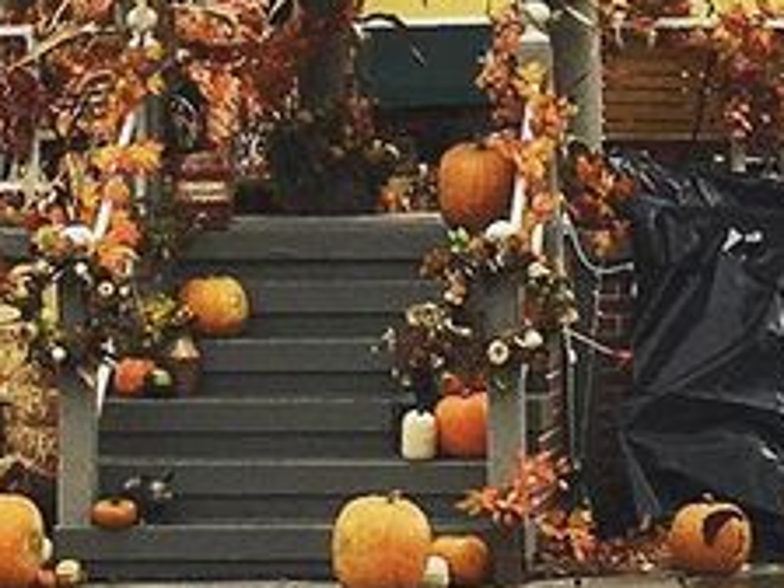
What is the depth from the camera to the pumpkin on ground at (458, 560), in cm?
1237.5
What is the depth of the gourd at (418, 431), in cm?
1289.8
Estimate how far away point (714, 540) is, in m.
12.57
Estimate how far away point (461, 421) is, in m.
12.85
